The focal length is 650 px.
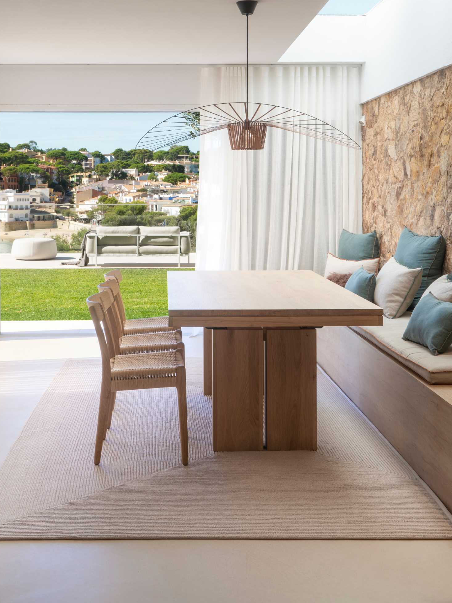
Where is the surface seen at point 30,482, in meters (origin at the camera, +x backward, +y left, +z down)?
(-2.99, 0.89, 0.82)

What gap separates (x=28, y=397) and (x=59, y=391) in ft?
0.74

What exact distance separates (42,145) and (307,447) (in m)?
6.02

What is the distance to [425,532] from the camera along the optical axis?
2.60m

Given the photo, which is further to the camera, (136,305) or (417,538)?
(136,305)

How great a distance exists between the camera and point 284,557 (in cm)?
242

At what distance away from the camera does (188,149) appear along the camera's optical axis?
7628mm

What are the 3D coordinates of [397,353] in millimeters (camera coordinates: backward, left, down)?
(-3494, -905, 275)

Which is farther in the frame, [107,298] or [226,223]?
[226,223]

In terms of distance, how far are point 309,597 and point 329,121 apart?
4.89 m

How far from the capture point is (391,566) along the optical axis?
2.37m

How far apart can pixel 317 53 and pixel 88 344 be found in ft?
11.3

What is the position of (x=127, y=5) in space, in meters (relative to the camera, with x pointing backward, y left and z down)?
(-4.06, 0.62, -1.88)

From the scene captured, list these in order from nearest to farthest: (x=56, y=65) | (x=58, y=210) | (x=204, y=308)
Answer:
(x=204, y=308)
(x=56, y=65)
(x=58, y=210)

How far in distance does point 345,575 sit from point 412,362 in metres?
1.27

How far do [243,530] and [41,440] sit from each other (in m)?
1.44

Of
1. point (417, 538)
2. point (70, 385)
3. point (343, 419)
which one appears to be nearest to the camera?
point (417, 538)

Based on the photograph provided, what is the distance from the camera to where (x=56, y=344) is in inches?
241

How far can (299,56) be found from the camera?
599 cm

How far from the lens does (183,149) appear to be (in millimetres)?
7650

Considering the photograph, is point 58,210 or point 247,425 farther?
point 58,210

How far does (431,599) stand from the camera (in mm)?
2173

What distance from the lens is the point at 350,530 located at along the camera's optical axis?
8.54ft
